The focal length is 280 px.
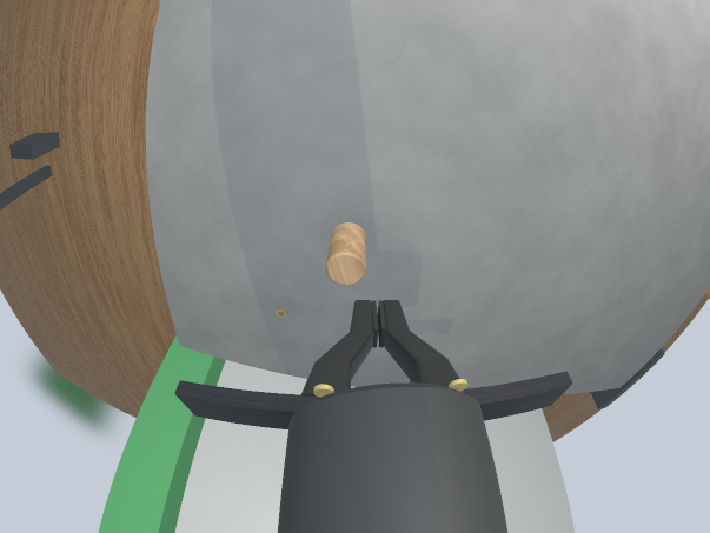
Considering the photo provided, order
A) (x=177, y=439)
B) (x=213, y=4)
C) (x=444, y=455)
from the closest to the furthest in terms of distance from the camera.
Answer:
(x=444, y=455), (x=213, y=4), (x=177, y=439)

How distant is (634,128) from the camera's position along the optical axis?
5.57 inches

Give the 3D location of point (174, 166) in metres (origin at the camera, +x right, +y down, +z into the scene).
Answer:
(-0.142, -0.079, 0.182)

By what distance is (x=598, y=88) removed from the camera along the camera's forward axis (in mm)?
131

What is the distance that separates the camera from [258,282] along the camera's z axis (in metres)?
0.250

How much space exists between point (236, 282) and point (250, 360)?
0.428ft

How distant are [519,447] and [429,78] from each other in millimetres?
880

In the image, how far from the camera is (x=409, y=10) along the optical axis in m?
0.121

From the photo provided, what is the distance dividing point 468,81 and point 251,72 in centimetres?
14.2

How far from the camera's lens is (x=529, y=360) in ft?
1.074

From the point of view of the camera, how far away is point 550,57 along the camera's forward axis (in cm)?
12.6

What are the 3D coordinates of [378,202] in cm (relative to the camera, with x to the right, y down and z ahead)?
(1.7, -4.6, 20.2)

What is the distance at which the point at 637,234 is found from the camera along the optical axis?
20.4 centimetres

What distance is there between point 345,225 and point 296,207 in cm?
4.0

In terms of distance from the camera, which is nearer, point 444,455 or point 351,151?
point 444,455

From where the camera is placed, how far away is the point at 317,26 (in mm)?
129

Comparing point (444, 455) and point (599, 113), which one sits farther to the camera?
point (599, 113)
